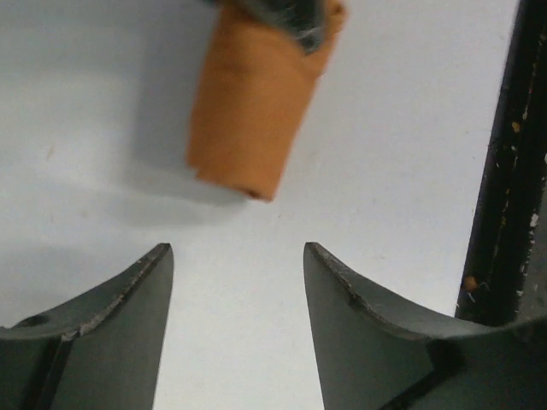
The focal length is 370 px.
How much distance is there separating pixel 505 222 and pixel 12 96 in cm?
29.0

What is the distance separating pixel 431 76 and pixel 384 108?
3.3 cm

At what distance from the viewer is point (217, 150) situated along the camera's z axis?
0.166m

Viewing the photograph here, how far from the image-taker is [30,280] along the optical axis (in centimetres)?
19.2

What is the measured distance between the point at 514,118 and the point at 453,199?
61 millimetres

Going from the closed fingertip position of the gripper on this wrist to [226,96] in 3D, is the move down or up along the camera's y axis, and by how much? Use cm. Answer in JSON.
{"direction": "up", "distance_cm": 6.7}

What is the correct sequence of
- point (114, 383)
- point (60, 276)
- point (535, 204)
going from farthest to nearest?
point (535, 204) → point (60, 276) → point (114, 383)

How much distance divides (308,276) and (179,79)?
0.130m

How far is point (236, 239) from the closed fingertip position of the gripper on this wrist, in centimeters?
5.8

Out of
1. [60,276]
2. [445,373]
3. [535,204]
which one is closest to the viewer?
[445,373]

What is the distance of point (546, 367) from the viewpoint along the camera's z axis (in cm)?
3.8

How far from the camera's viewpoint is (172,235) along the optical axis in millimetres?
201

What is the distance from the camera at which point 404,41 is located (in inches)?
8.45

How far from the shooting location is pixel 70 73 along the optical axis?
192 millimetres

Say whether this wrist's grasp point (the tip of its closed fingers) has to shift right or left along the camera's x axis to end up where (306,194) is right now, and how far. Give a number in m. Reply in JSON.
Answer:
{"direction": "right", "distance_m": 0.033}

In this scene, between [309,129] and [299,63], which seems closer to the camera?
[299,63]

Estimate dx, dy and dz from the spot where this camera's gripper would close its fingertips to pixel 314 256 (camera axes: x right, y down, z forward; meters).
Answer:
(0.029, -0.001, -0.018)

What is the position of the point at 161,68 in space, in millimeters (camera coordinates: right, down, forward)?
(-62, -75, 198)

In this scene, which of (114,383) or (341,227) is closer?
(114,383)

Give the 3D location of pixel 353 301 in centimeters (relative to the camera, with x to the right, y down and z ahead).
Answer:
(1.9, 2.3, 8.9)

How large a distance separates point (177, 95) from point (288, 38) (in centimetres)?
7.0

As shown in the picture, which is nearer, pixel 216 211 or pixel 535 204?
pixel 216 211

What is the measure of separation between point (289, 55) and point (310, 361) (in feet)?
0.543

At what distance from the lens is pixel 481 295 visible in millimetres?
228

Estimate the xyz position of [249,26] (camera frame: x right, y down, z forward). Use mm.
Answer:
(-11, -77, 158)

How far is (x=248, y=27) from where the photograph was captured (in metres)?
0.158

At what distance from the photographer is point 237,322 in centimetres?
20.7
